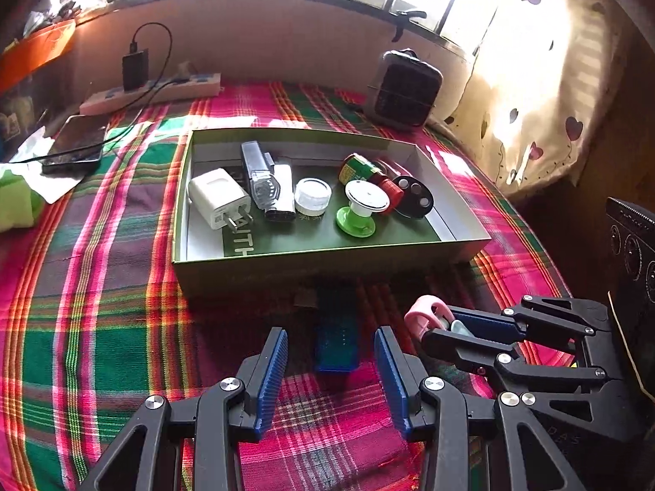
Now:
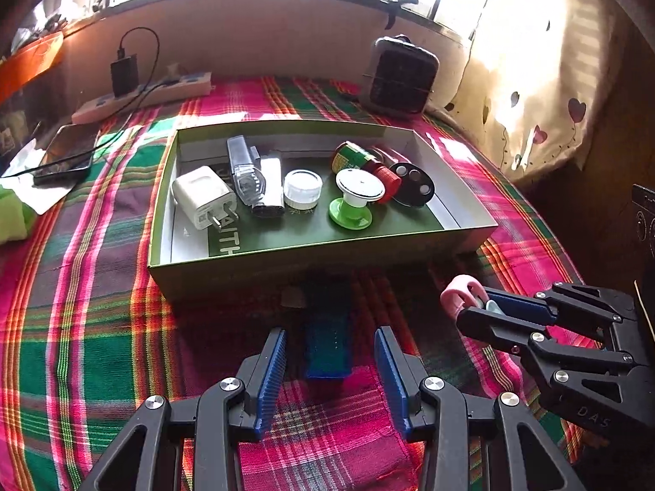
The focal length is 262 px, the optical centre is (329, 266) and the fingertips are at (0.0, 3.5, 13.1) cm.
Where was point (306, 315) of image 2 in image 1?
[317, 316]
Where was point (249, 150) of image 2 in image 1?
[263, 156]
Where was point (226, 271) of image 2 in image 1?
[242, 271]
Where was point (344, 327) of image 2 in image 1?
[351, 326]
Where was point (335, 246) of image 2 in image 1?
[341, 253]
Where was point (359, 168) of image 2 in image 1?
[366, 180]
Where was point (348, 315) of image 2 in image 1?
[353, 316]
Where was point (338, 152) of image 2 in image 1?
[346, 163]
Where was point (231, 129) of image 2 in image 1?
[245, 134]
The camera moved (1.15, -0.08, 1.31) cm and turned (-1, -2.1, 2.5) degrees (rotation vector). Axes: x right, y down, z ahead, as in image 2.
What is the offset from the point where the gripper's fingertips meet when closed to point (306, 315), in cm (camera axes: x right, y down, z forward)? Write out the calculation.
Match in image 1: (317, 316)
Lens distortion: small
With the camera's turn undone = (317, 316) rotated by (1, 2.1, -2.5) degrees = (329, 312)
Shift in x = 329 - 306 = 23 px
Pixels from centre = 329 - 329 = 0 px
Depth = (focal length * move right - pixels from centre * move ahead) / shift = (262 * 1.15 - 0 * 1.31) / 23 = (301.3 - 0) / 23 = 301.3 / 23 = 13.1 cm
Right of the camera = (x - centre x) * depth / focal length = (306 - 329) * 13.1 / 262 = -1.2 cm
Down from the camera = (y - centre y) * depth / focal length = (315 - 266) * 13.1 / 262 = 2.4 cm
From the fingertips = (right, down, depth) - fingertips = (-1.2, 2.4, 13.1) - (0.0, 3.5, 13.1) = (-1.2, -1.1, 0.0) cm
Would closing now pinch that exact spot? yes
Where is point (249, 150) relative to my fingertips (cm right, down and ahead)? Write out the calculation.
Match in image 1: (263, 156)
Lens distortion: too large to triangulate
Depth by eye ~ 17.3 cm
Right of the camera ~ -5.9 cm
Down from the camera ~ -8.6 cm
From the fingertips = (right, down, depth) - fingertips = (-5.9, -8.6, 17.3) - (0.0, 3.5, 13.1) = (-5.9, -12.1, 4.2) cm
Would closing now pinch that exact spot? no
